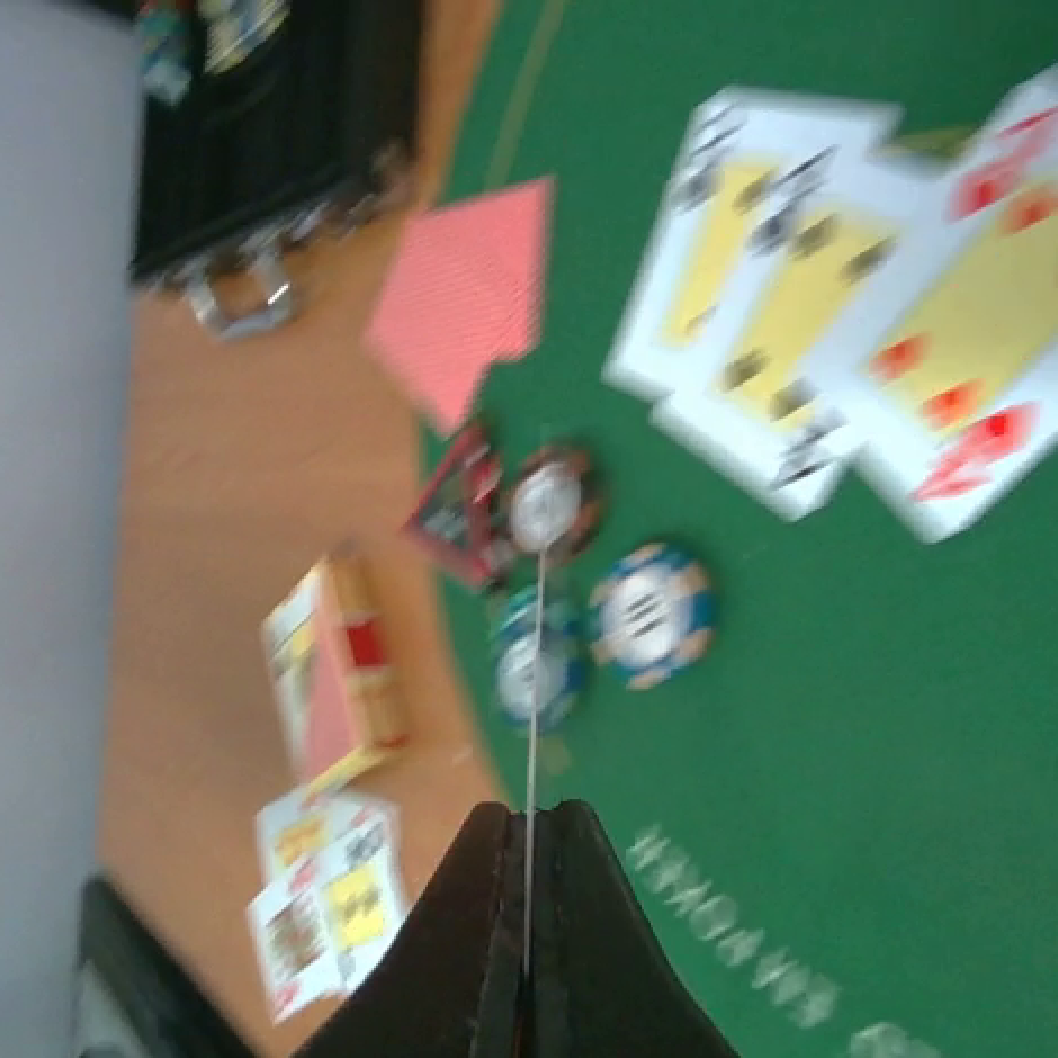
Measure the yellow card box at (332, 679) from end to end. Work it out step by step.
Real size ~ 9.4 cm
Edges: (307, 575), (356, 776)
Apparent size = sqrt((356 - 307)**2 + (776 - 575)**2) = 207 px
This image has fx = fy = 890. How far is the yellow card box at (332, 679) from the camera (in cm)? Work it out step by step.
Depth = focal length * real size / apparent size = 890 * 9.4 / 207 = 40.4 cm
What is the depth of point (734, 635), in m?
0.251
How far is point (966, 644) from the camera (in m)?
0.203
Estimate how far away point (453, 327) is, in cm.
35.8
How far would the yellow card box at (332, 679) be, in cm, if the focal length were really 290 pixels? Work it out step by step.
Depth = focal length * real size / apparent size = 290 * 9.4 / 207 = 13.2 cm
